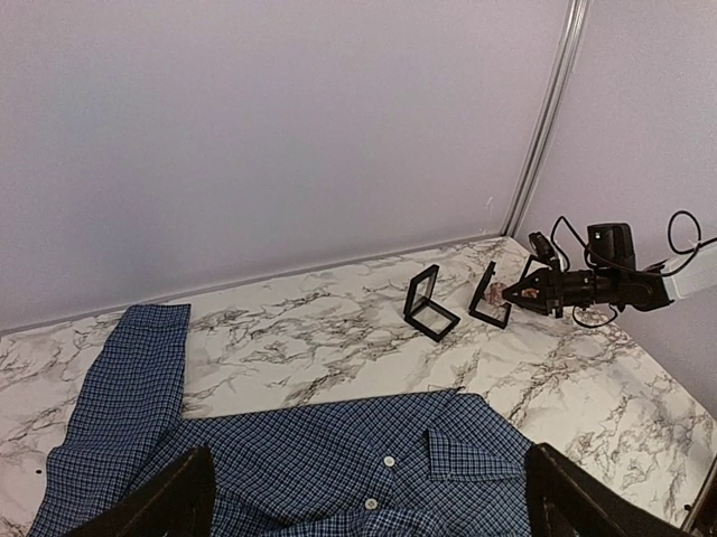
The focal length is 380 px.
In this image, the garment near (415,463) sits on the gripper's right.
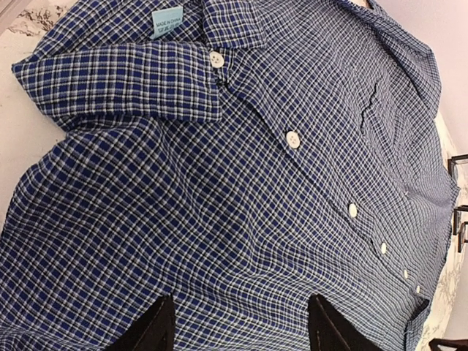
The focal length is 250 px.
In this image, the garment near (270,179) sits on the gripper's right.
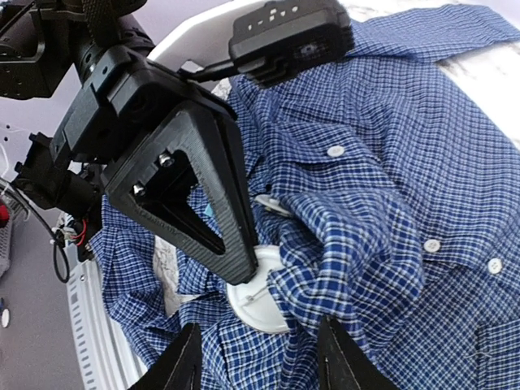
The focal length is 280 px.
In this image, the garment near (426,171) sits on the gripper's right.
